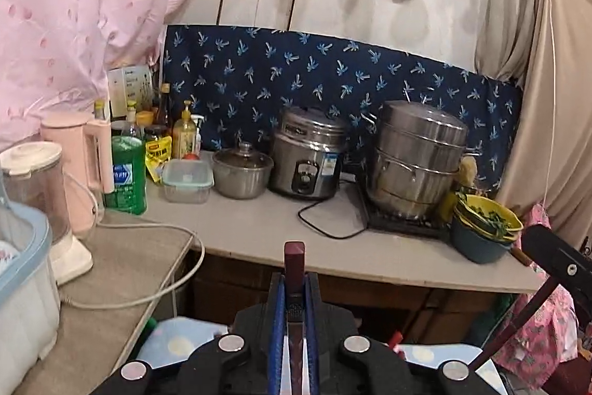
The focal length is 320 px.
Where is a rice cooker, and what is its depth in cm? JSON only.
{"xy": [309, 145], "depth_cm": 92.6}
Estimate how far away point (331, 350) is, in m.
0.085
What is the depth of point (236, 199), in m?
0.934
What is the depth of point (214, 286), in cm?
89.0
